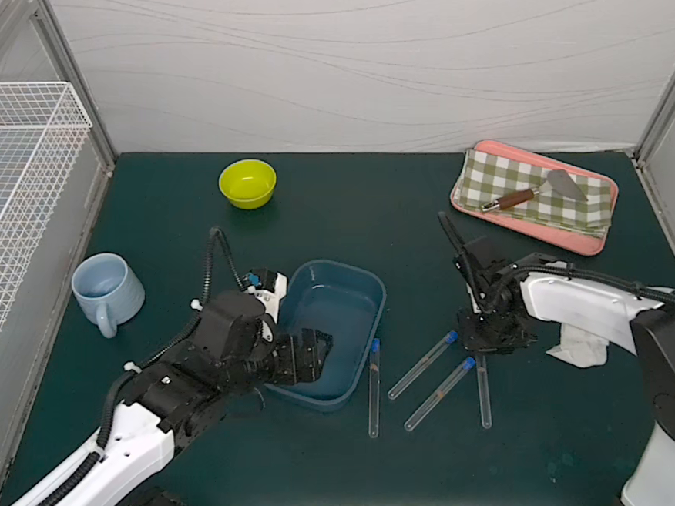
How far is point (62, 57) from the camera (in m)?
1.04
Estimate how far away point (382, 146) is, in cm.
121.7
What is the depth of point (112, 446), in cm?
51.4
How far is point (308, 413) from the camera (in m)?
0.87
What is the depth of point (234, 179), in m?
1.14
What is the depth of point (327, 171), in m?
1.15
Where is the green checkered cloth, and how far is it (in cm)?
(481, 179), 119.0 cm
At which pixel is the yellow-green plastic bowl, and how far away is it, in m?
(246, 183), 1.146 m
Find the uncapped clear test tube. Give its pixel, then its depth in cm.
(373, 366), 91.7 cm
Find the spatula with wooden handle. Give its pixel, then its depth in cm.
(557, 182), 118.1 cm
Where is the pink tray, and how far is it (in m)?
(593, 246), 1.073 m
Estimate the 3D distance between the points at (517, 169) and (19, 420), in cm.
102.9
